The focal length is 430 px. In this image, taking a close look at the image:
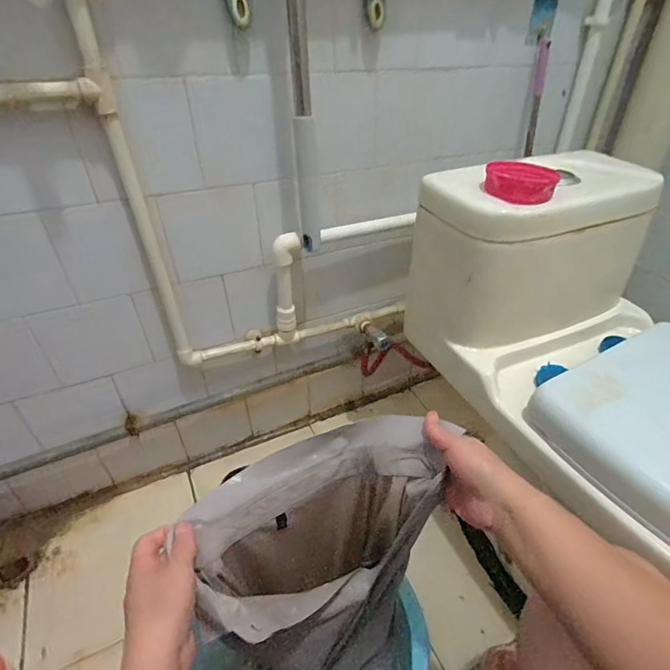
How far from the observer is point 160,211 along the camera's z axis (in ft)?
2.229

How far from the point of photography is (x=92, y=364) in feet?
2.547

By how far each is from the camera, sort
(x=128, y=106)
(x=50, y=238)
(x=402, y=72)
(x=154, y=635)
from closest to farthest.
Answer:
(x=154, y=635) → (x=128, y=106) → (x=50, y=238) → (x=402, y=72)

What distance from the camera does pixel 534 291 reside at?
0.789 m

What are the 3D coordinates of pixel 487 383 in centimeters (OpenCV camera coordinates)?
(22.3, 7.0, 60.6)

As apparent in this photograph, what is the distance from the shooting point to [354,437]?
0.480 metres

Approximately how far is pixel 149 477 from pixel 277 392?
333mm

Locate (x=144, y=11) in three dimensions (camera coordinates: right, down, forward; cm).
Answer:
(-22.9, -39.2, 54.9)

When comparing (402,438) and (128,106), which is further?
(128,106)

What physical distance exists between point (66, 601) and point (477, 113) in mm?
1191

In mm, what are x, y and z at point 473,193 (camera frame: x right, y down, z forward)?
(190, -191, 577)

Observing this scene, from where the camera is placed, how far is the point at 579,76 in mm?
891

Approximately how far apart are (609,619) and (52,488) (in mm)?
976

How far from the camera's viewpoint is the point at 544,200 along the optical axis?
21.66 inches

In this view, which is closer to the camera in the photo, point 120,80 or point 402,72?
point 120,80

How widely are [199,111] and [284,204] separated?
190 millimetres

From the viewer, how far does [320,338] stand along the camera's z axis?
97.3 cm

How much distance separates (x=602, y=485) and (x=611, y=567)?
179mm

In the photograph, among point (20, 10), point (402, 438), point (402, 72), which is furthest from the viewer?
point (402, 72)

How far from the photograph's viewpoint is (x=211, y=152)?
2.211ft

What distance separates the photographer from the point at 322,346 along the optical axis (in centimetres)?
98.3

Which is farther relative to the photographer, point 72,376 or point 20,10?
point 72,376

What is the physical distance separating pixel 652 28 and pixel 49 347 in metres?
1.284
